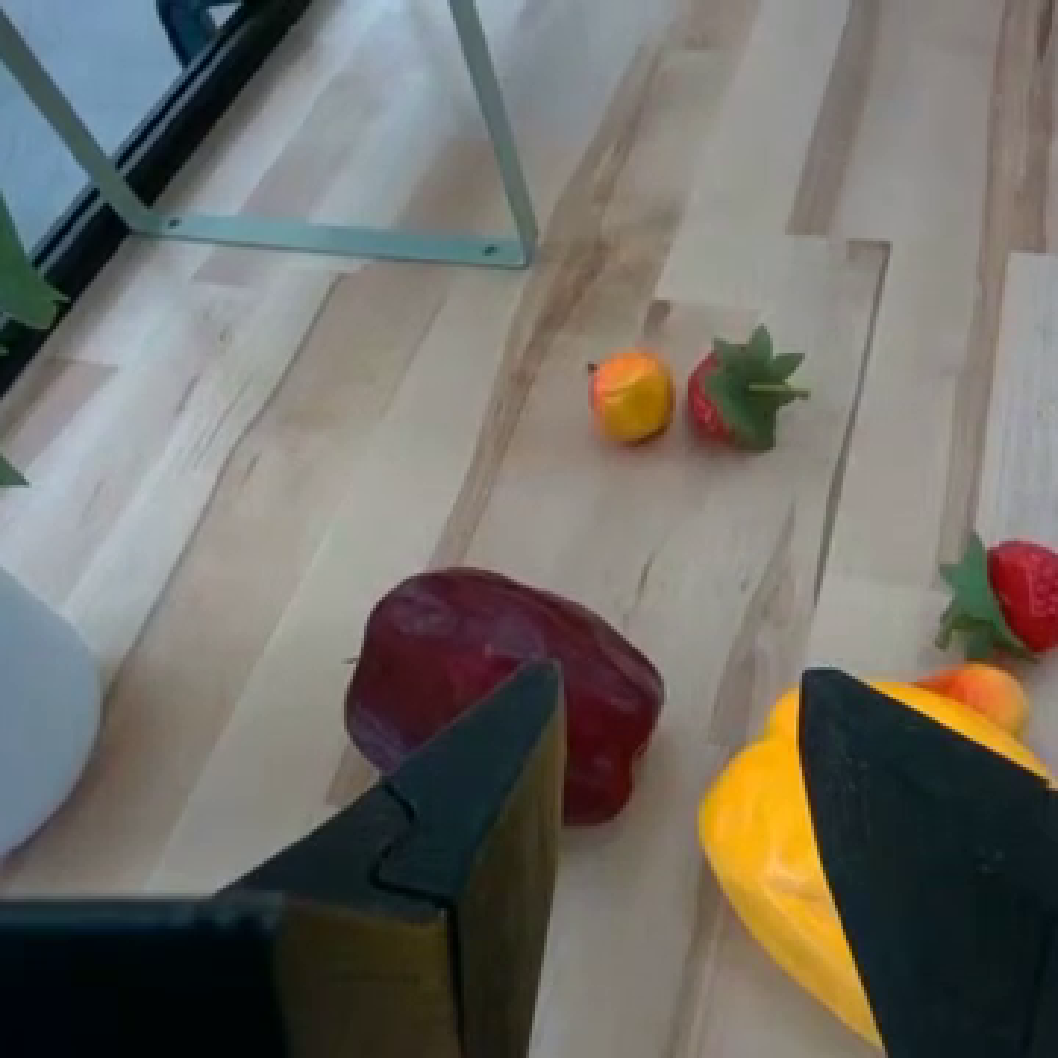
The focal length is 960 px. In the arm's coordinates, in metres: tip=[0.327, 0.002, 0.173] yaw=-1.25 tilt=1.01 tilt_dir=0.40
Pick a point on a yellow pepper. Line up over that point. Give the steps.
Yellow pepper: pixel (753, 812)
Where the gripper would land: (715, 1008)
Error right in the picture ≈ 0.011 m
Error up in the picture ≈ 0.028 m
Picture right, in the arm's axes = (cos(yaw), sin(yaw)) = (cos(-1.25), sin(-1.25)) = (0.315, -0.949)
Picture up, in the arm's axes = (-sin(yaw), cos(yaw)) = (0.949, 0.315)
Move = error right · picture right + error up · picture up = 0.011 · (0.315, -0.949) + 0.028 · (0.949, 0.315) = (0.030, -0.002) m
New position = tip + move = (0.327, 0.002) + (0.030, -0.002) = (0.357, 0.000) m
Distance to move = √(0.030² + (-0.002)²) = 0.030 m
Already lined up (within 0.02 m)? 0.030 ≥ 0.02, so no
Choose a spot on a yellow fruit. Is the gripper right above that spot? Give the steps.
Yellow fruit: pixel (630, 392)
Where the gripper would land: (715, 1008)
Error right in the picture ≈ -0.015 m
Error up in the picture ≈ 0.185 m
Picture right, in the arm's axes = (cos(yaw), sin(yaw)) = (cos(-1.25), sin(-1.25)) = (0.315, -0.949)
Picture up, in the arm's axes = (-sin(yaw), cos(yaw)) = (0.949, 0.315)
Move = error right · picture right + error up · picture up = -0.015 · (0.315, -0.949) + 0.185 · (0.949, 0.315) = (0.171, 0.073) m
New position = tip + move = (0.327, 0.002) + (0.171, 0.073) = (0.498, 0.075) m
Distance to move = √(0.171² + 0.073²) = 0.186 m
Lined up (within 0.02 m)? 0.186 ≥ 0.02, so no
